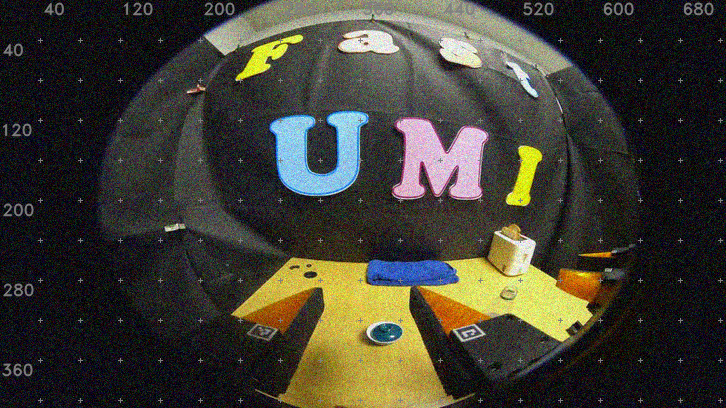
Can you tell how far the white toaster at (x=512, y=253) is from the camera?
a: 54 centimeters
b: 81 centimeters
a: 54 centimeters
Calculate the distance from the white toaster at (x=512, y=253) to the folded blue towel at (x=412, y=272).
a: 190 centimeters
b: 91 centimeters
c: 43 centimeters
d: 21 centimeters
c: 43 centimeters
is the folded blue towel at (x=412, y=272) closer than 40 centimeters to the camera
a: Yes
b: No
b: No
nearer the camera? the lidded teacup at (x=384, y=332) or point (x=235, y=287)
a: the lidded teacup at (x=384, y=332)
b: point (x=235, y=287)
a: the lidded teacup at (x=384, y=332)
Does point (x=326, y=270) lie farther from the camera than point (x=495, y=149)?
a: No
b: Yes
b: Yes
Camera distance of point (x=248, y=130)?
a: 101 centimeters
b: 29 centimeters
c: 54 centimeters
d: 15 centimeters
c: 54 centimeters
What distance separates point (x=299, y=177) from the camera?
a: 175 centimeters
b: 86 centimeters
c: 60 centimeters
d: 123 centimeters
c: 60 centimeters
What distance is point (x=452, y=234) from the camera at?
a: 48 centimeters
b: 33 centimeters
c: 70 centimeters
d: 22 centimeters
c: 70 centimeters
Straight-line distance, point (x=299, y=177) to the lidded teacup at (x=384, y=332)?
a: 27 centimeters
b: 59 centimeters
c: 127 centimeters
b: 59 centimeters
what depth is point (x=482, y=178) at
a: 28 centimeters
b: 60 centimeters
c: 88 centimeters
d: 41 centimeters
b: 60 centimeters
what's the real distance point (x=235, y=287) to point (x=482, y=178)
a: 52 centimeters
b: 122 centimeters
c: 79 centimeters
b: 122 centimeters
